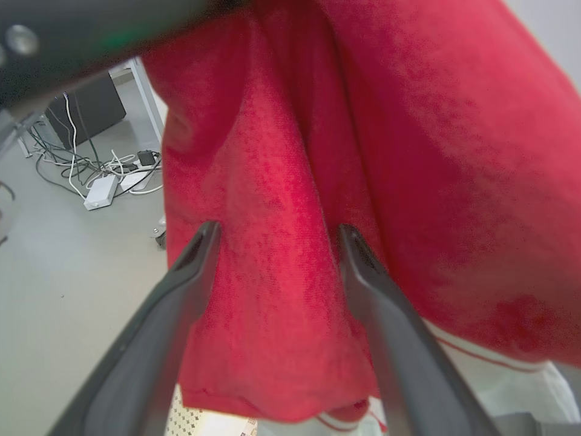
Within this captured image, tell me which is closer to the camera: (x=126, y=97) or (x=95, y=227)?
(x=95, y=227)

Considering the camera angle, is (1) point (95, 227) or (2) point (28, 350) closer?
(2) point (28, 350)

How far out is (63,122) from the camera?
1.49 m

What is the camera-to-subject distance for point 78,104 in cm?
165.0

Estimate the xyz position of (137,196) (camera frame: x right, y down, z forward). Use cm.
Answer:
(-60.5, -8.5, 114.5)

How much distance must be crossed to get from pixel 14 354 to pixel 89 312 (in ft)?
0.58

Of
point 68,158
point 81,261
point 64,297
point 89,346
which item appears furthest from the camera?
point 68,158

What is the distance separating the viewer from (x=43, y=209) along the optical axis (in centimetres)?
114.4

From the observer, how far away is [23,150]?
163.9 centimetres

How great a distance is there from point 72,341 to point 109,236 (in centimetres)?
39.0

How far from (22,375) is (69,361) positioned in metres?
0.10

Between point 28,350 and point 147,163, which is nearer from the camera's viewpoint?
point 28,350

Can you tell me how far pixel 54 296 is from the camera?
2.546ft

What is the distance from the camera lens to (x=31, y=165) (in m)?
1.51

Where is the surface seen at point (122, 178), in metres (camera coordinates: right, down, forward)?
(-0.719, -0.167, 1.232)

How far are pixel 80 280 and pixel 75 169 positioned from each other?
2.779 ft

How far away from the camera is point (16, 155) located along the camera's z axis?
1664 millimetres

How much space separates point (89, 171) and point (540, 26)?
1622 millimetres

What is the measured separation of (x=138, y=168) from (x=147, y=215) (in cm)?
37.0

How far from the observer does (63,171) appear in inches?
54.23

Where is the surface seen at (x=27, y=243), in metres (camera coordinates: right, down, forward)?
(-0.920, 0.090, 0.977)

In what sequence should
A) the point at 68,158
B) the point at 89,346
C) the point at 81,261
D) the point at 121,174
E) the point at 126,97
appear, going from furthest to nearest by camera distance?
1. the point at 126,97
2. the point at 68,158
3. the point at 121,174
4. the point at 81,261
5. the point at 89,346

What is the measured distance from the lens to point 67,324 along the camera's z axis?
703 mm
